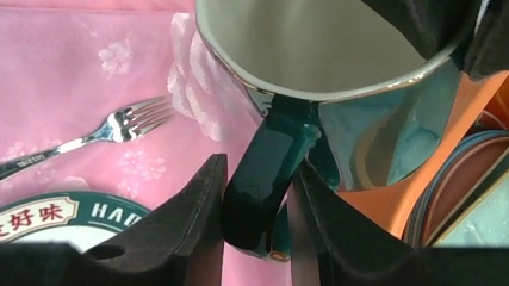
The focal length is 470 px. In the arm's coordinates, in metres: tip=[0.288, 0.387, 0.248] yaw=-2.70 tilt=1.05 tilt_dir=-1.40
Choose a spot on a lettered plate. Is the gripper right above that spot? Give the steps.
Lettered plate: pixel (78, 218)
Going straight down, the gripper lands at: (258, 164)
Error right in the image ≈ -0.038 m
Error up in the image ≈ -0.040 m
Image right, in the arm's axes = (cos(yaw), sin(yaw)) = (cos(-2.70), sin(-2.70)) = (-0.904, -0.427)
Image up, in the arm's axes = (-sin(yaw), cos(yaw)) = (0.427, -0.904)
Move = error right · image right + error up · image up = -0.038 · (-0.904, -0.427) + (-0.040) · (0.427, -0.904) = (0.017, 0.052) m
Goal = tip + move = (0.288, 0.387) + (0.017, 0.052) = (0.305, 0.439) m
Length of the move = √(0.017² + 0.052²) = 0.055 m
Lined up (within 0.02 m)? 0.055 ≥ 0.02, so no
